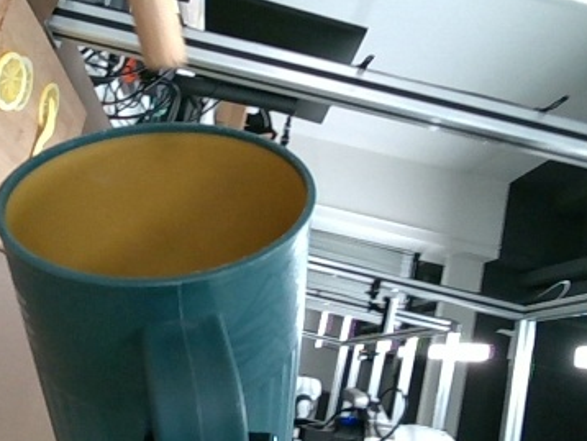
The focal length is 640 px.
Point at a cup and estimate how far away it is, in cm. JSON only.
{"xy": [156, 238], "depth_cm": 20.1}
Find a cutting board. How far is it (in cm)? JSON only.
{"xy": [0, 138], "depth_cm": 66.9}
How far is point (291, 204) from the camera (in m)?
0.180
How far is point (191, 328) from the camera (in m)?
0.130
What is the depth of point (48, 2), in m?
0.728
